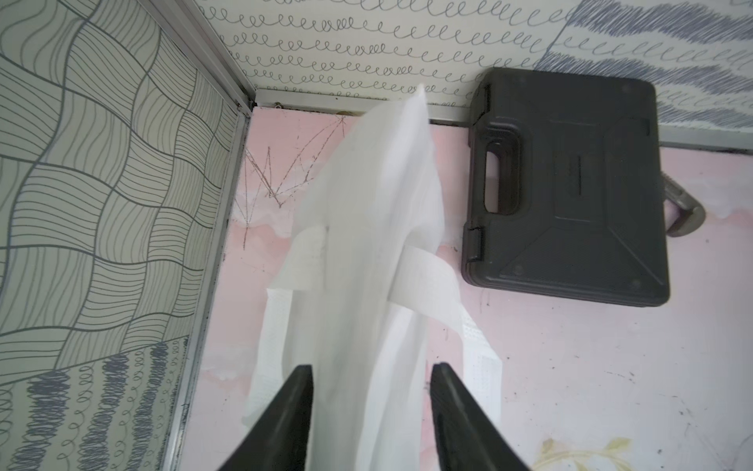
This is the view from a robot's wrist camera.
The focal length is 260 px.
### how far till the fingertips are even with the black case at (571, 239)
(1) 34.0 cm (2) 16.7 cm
2

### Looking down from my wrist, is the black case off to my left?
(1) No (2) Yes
1

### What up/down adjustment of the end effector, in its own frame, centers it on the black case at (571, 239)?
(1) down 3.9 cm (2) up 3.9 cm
1

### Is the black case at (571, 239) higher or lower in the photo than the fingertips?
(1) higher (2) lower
1

